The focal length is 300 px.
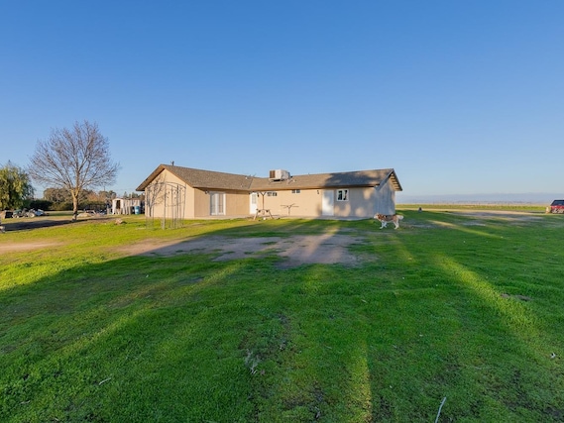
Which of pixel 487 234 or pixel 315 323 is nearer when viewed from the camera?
pixel 315 323

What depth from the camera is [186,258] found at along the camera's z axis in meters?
7.57

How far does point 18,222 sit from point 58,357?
25615 millimetres

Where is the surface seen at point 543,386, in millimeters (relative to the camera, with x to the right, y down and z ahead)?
(2058, 1385, 2492)

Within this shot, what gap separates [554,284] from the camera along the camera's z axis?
16.5 feet

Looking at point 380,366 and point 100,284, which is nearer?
point 380,366

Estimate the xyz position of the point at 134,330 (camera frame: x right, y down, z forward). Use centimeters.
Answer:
(-160, 129, 323)

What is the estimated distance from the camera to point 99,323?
345 cm

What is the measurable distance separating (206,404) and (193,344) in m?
0.90

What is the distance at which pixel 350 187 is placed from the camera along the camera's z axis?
76.5 feet

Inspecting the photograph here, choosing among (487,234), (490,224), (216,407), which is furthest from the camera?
(490,224)

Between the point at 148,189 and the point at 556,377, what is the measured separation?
73.1ft

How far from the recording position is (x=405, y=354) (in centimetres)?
290

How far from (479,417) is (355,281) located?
301cm

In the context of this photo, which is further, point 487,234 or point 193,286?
point 487,234

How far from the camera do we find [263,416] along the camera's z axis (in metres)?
2.07

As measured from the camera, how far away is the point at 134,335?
3136 millimetres

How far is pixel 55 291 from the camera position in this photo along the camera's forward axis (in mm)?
4737

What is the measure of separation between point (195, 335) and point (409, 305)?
272 cm

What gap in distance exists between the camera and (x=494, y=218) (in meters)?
22.9

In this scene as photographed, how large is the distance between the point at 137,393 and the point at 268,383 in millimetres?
987

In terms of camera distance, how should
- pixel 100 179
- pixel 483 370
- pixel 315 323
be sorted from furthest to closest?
pixel 100 179
pixel 315 323
pixel 483 370

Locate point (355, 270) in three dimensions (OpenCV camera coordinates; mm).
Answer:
(1424, 1167, 6030)
